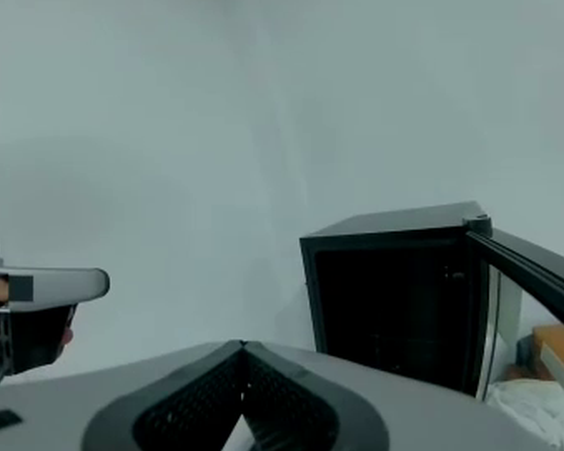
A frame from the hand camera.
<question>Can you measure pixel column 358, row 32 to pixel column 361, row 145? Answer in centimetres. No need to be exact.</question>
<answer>38 centimetres</answer>
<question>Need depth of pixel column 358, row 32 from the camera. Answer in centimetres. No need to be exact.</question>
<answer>70 centimetres</answer>
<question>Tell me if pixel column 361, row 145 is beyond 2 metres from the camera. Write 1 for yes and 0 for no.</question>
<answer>0</answer>
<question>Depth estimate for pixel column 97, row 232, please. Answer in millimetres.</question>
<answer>534 millimetres</answer>
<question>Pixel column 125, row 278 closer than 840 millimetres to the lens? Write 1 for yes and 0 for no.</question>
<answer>1</answer>
